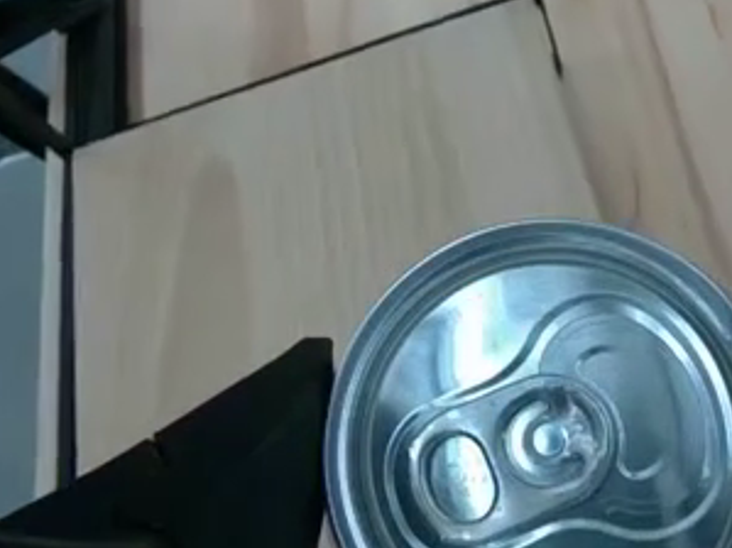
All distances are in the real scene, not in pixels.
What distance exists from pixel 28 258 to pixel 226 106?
120.4 cm

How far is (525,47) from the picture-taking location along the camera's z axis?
28.5 centimetres

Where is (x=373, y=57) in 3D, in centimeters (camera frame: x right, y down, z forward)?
(0.4, -8.4, 30.9)

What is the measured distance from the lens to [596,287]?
103 millimetres

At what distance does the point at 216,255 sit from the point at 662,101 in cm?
18.5

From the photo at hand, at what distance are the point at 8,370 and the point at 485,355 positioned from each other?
1.39m

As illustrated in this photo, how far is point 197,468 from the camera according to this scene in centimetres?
7.3

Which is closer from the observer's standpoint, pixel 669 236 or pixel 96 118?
pixel 669 236

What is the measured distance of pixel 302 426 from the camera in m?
0.09

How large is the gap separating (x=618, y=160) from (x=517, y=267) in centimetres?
21.7

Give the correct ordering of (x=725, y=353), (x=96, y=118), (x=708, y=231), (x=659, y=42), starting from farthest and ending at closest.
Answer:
(x=96, y=118)
(x=659, y=42)
(x=708, y=231)
(x=725, y=353)

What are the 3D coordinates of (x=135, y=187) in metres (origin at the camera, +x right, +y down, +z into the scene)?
(-0.090, -0.035, 0.334)

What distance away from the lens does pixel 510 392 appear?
0.334 ft

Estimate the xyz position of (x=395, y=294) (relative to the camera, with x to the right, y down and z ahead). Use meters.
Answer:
(0.004, 0.003, 0.107)

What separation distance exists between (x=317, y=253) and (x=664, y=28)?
17.3 centimetres

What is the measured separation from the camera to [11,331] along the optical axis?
1.39 metres

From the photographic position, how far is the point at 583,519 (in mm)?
95

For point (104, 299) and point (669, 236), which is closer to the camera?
point (669, 236)

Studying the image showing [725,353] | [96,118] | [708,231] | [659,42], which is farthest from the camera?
[96,118]

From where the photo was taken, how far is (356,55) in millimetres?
312

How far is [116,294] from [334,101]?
11.1 cm

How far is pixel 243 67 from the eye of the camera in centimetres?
38.2
